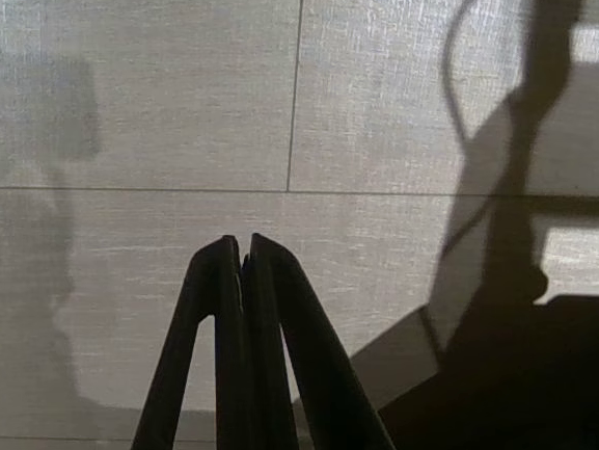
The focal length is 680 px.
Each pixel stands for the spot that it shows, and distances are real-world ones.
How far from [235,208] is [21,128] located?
14.2 cm

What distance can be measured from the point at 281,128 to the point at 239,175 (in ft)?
0.126

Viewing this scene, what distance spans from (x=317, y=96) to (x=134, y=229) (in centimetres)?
14.0

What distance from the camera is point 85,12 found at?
384 millimetres

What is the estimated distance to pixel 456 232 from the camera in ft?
1.520

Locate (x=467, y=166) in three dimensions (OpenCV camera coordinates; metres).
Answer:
(0.102, -0.035, 0.450)

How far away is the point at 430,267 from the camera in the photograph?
0.469 metres

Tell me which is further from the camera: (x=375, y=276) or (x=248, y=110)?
(x=375, y=276)

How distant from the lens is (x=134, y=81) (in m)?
0.400

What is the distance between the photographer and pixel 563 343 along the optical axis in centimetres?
50.3

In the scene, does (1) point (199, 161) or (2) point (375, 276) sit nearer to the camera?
(1) point (199, 161)

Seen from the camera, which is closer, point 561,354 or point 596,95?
point 596,95

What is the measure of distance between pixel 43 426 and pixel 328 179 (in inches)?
10.76

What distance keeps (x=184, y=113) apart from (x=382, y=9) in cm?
12.8

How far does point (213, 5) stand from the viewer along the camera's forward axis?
394 millimetres

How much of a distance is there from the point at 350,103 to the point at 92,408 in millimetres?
277

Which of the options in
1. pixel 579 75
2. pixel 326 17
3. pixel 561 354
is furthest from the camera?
pixel 561 354

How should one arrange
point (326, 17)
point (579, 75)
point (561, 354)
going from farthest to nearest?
point (561, 354), point (579, 75), point (326, 17)

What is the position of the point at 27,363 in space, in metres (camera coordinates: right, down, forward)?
(-0.193, 0.097, 0.449)

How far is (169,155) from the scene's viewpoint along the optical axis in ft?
1.371

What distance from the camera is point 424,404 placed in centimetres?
50.5

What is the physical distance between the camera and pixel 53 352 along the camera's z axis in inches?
17.68

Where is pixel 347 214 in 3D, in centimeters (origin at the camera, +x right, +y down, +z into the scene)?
(2.9, -0.6, 44.9)
